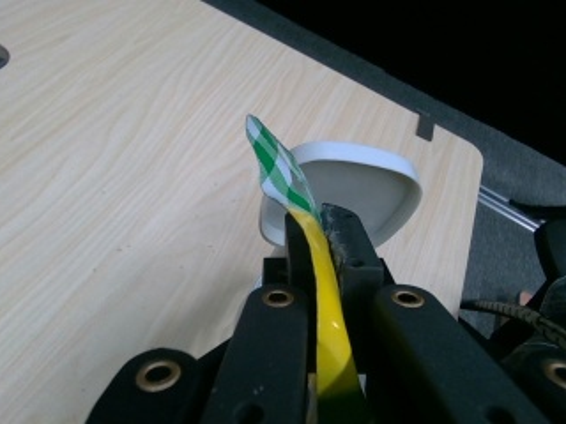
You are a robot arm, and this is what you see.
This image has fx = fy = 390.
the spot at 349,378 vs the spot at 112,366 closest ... the spot at 349,378
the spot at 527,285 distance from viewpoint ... 1190 mm
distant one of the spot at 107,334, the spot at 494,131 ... the spot at 494,131
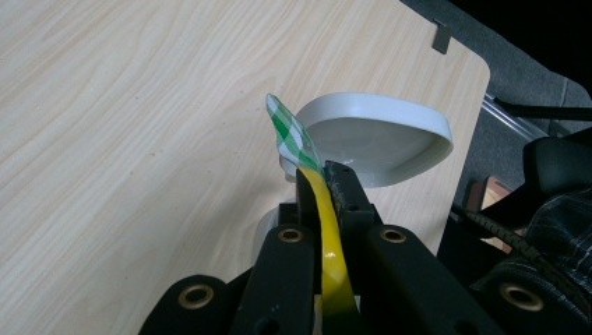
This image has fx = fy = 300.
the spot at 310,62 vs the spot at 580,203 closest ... the spot at 580,203
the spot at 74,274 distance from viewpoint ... 223 mm
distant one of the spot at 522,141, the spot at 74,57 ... the spot at 522,141
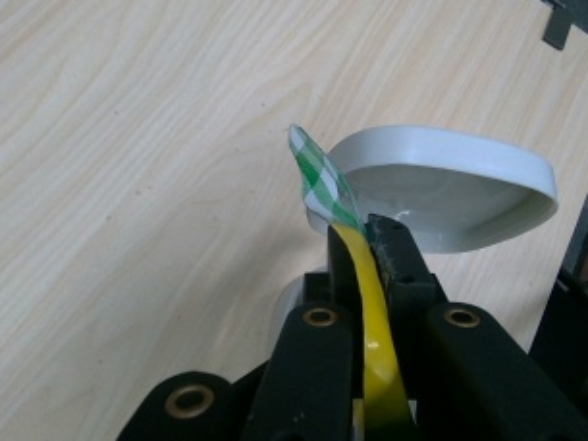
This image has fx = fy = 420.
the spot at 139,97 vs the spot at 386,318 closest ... the spot at 386,318
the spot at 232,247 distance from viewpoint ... 271 mm
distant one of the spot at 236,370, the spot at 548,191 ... the spot at 236,370
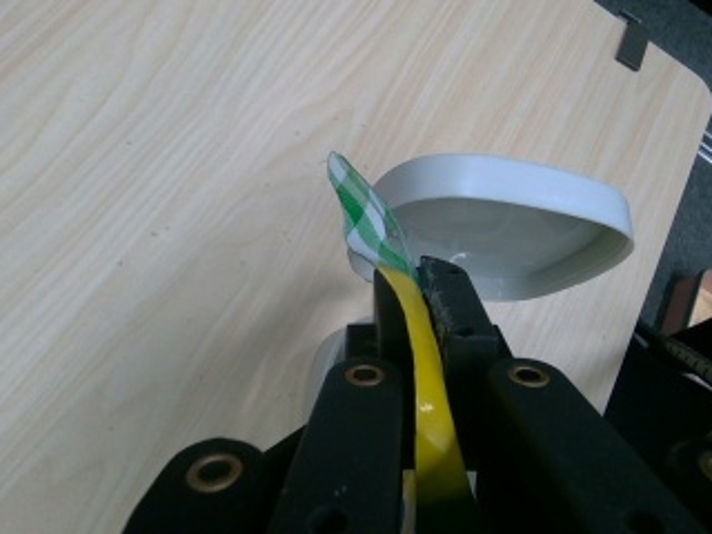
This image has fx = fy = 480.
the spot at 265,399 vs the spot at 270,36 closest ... the spot at 265,399
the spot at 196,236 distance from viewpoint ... 271 mm
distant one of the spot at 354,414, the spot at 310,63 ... the spot at 310,63
